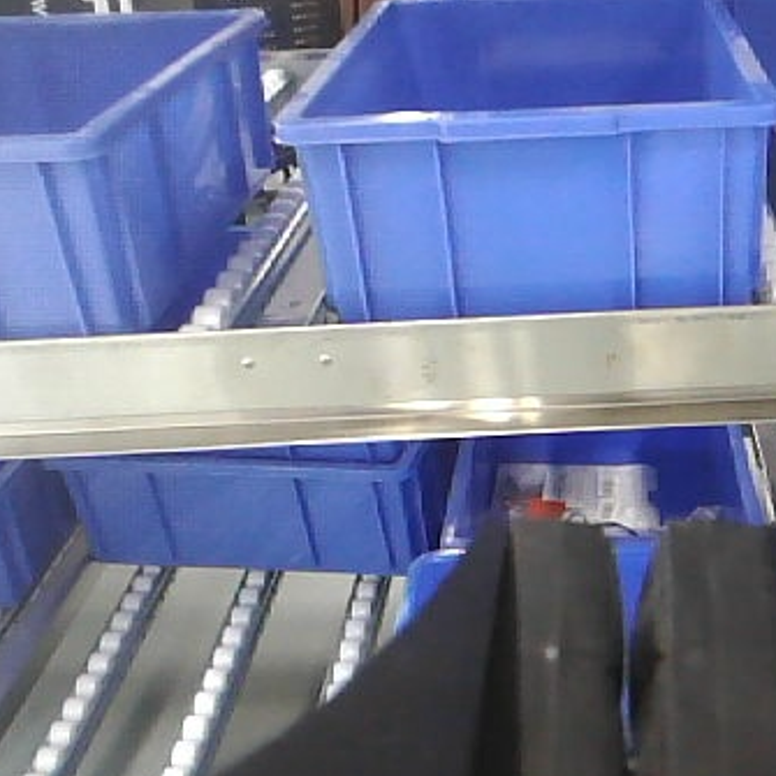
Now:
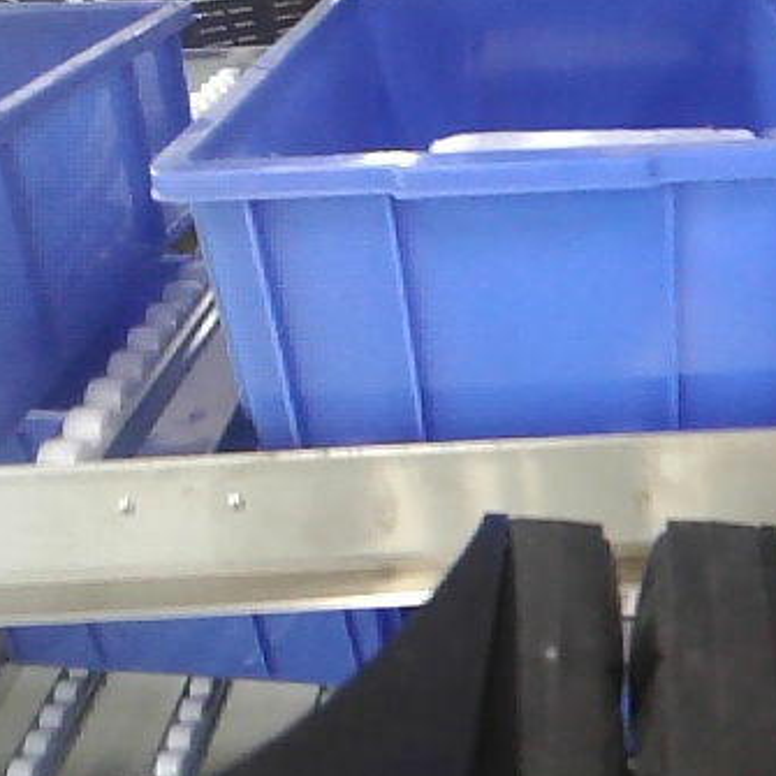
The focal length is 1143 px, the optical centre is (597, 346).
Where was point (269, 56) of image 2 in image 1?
[340, 49]
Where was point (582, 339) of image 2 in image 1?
[569, 245]
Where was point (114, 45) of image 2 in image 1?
[218, 42]
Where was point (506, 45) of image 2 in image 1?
[513, 45]
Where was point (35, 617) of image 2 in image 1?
[178, 448]
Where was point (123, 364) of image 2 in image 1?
[228, 280]
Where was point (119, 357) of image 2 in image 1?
[224, 276]
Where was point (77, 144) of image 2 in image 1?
[193, 116]
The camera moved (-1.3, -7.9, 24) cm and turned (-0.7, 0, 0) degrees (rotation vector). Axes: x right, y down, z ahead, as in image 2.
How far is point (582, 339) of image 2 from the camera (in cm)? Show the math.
Same point in image 1: (569, 245)
Lens distortion: small
Without the rotation = (569, 245) rotated by (0.7, 0, 0) degrees = (569, 231)
Shift in y = 231 - 339 = -108 px
Pixels from centre = 231 - 346 = -115 px
Depth = (focal length · move down - pixels from centre · move ahead) / shift = (1143 · (-7.9) - (-115) · 24) / (-108) = (-9029.7 - (-2760)) / (-108) = -6269.7 / (-108) = 58.1 cm
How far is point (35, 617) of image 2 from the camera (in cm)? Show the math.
Same point in image 1: (178, 448)
Lens distortion: small
Without the rotation = (178, 448) rotated by (0.7, 0, 0) degrees = (178, 434)
Shift in y = 434 - 617 = -183 px
Pixels from centre = 434 - 346 = 88 px
Depth = (focal length · move down - pixels from centre · move ahead) / shift = (1143 · (-7.9) - 88 · 24) / (-183) = (-9029.7 - 2112) / (-183) = -11141.7 / (-183) = 60.9 cm
